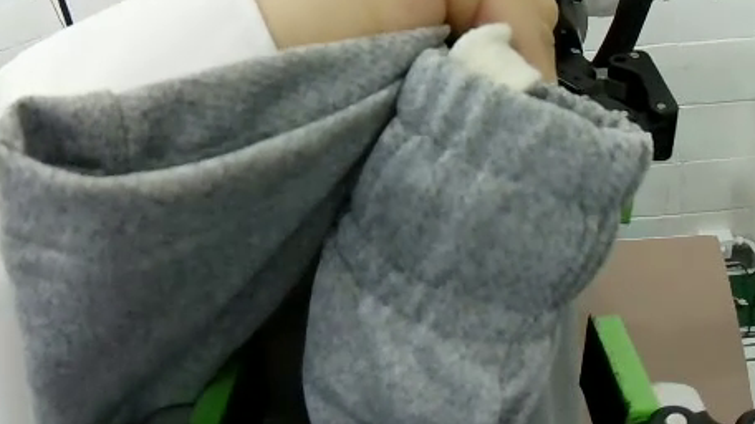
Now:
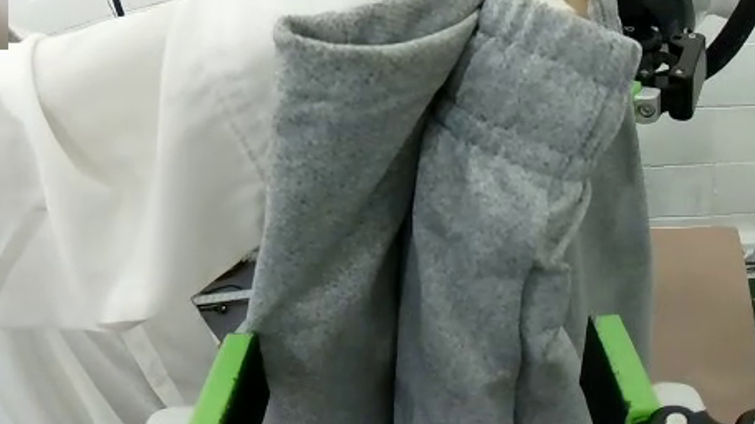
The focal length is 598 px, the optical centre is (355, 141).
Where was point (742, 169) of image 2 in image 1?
[711, 167]
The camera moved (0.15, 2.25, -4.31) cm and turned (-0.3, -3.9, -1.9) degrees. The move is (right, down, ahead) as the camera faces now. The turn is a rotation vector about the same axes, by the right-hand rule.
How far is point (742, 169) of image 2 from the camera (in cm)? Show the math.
In image 1: (711, 167)
Lens distortion: too large to triangulate
Estimated depth ~ 162.5 cm
